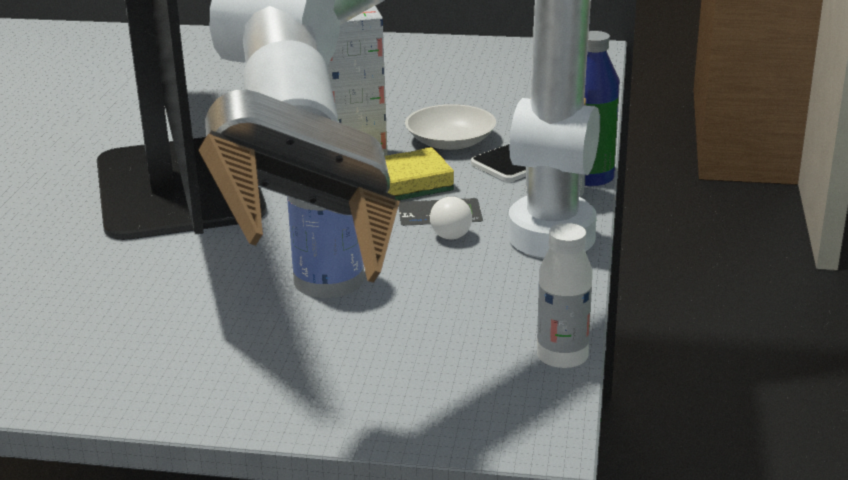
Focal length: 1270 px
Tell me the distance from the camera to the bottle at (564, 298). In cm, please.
The depth is 104 cm.
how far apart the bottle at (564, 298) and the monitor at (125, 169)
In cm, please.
roughly 60 cm
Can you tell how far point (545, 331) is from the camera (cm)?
I'd say 107 cm.
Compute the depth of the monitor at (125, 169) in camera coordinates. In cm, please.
About 142 cm.
